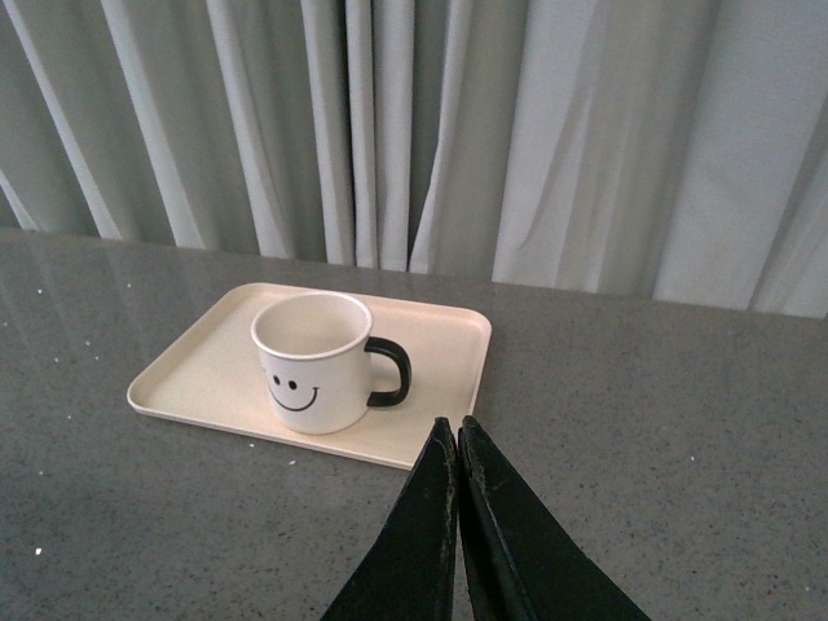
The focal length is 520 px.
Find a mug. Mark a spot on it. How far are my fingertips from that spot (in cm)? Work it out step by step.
Where the fingertips would meet: at (454, 432), depth ≈ 10.0 cm
Mug: at (315, 342), depth ≈ 46.1 cm
Forward = object depth − fingertip depth = 46.1 − 10.0 = 36.1 cm
Right of the fingertips ≈ -9.7 cm
Down from the fingertips ≈ 0.0 cm
Total distance = √(forward² + right² + down²) = √(36.1² + (-9.7)² + 0.0²) = 37.4 cm
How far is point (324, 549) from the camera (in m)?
0.340
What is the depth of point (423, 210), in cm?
61.0
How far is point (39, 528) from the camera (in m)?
0.356
